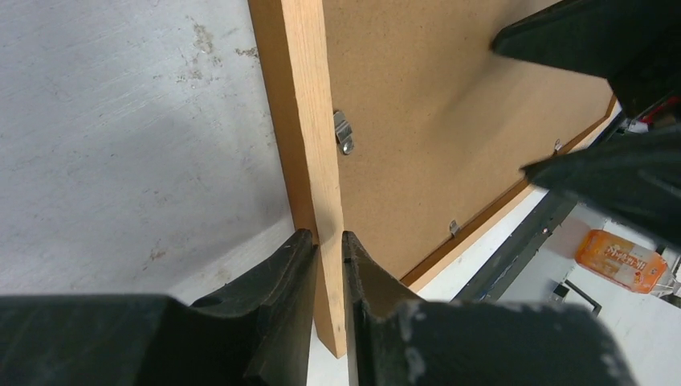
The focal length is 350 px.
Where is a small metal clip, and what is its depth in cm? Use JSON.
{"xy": [344, 130], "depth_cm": 15.0}
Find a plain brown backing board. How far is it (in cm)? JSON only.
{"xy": [459, 112], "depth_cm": 21.1}
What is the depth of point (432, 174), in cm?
22.0
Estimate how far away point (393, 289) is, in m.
0.083
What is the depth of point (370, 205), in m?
0.190
